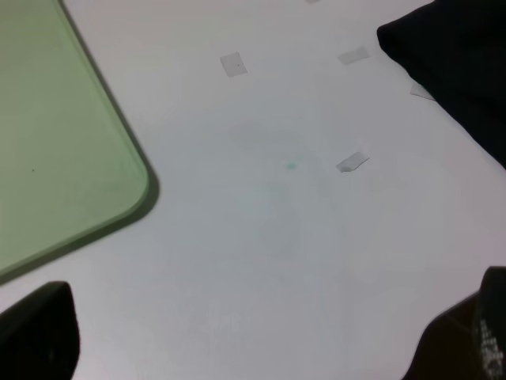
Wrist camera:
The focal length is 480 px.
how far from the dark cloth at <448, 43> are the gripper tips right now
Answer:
42.2 cm.
